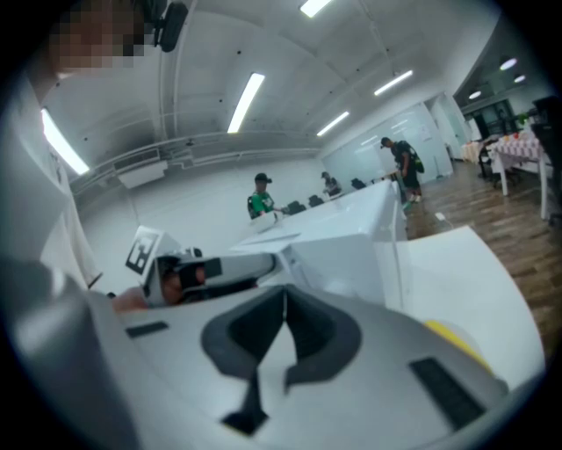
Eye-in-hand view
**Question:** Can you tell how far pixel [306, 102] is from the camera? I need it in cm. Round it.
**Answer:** 324 cm

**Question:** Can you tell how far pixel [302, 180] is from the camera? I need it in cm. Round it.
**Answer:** 470 cm

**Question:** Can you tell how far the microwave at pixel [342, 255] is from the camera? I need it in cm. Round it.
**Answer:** 12 cm

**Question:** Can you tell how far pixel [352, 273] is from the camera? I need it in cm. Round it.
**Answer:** 11 cm

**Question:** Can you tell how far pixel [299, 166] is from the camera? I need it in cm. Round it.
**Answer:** 482 cm

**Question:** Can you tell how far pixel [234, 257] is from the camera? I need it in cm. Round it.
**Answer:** 13 cm

